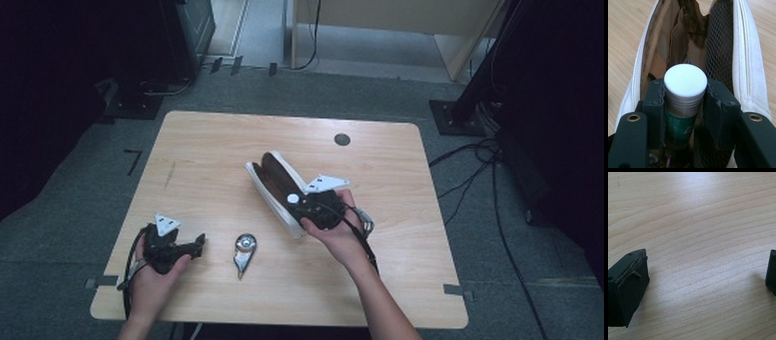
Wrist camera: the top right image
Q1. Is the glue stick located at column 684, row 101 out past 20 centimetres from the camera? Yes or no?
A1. no

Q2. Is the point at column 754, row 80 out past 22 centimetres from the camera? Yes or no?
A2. no

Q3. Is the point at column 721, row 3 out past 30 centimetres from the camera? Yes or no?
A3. no

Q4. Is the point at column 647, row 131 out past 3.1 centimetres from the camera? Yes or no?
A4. yes

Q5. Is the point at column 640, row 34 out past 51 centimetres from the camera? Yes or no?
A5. no

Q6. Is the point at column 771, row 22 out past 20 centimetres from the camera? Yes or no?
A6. yes

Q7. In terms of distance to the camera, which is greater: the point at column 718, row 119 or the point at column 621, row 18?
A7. the point at column 621, row 18

